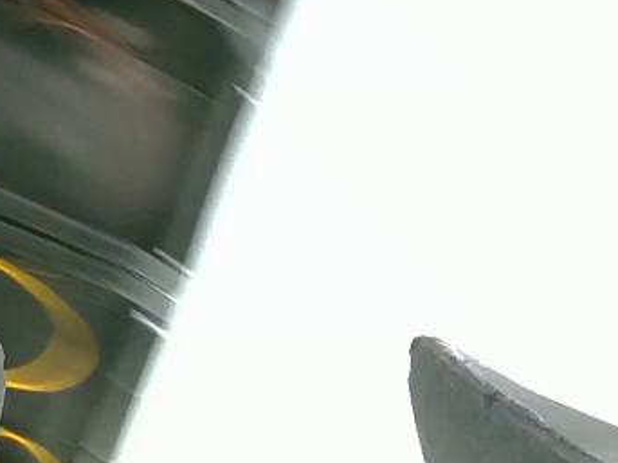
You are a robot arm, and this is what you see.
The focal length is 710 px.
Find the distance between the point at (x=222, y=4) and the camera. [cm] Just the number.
29.6

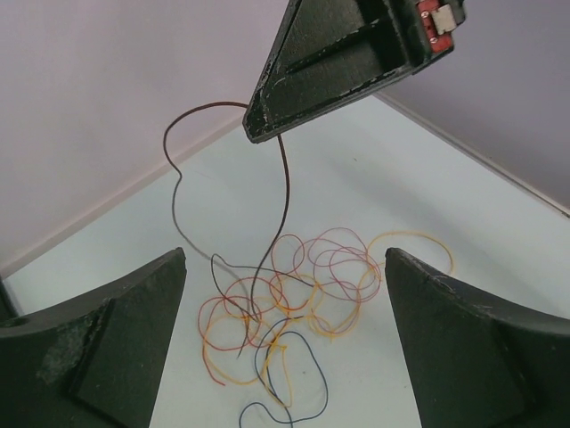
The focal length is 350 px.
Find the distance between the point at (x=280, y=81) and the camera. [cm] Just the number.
17.1

